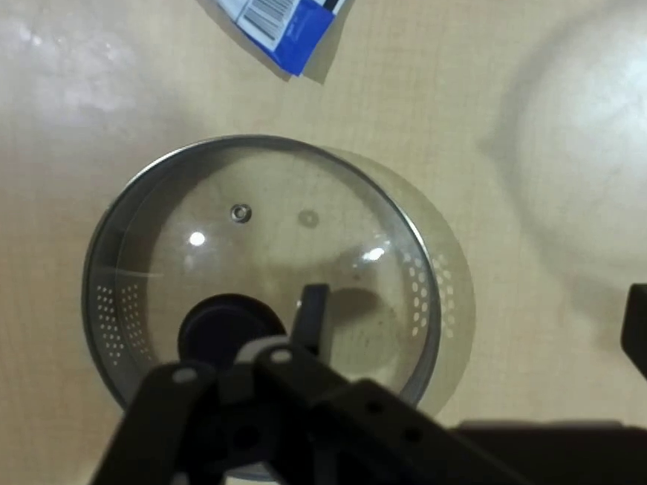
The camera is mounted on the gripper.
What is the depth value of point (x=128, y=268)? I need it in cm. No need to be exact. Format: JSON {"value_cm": 35}
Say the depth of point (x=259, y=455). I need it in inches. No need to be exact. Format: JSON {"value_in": 5}
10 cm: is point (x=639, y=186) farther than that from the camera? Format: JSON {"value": true}
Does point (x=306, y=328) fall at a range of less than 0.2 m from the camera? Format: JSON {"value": true}
